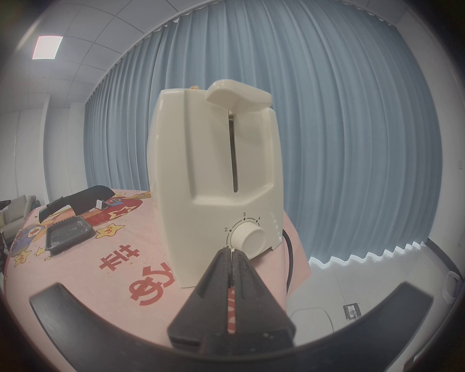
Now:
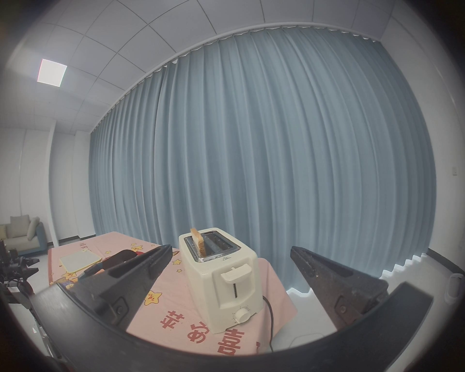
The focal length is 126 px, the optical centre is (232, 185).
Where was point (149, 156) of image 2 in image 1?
[143, 114]
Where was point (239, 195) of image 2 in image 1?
hidden
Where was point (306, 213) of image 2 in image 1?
[312, 171]
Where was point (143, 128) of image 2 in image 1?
[138, 88]
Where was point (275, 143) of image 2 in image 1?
[280, 93]
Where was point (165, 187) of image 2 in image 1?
hidden
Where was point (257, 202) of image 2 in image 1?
hidden
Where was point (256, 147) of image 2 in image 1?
hidden
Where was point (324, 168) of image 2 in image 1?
[333, 124]
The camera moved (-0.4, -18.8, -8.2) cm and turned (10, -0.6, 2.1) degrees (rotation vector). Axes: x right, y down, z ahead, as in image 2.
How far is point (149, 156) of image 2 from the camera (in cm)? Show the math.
Match in image 1: (143, 114)
Lens distortion: too large to triangulate
Estimated depth ~ 125.1 cm
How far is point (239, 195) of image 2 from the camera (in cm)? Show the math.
Match in image 1: hidden, so can't triangulate
Estimated depth ~ 97.5 cm
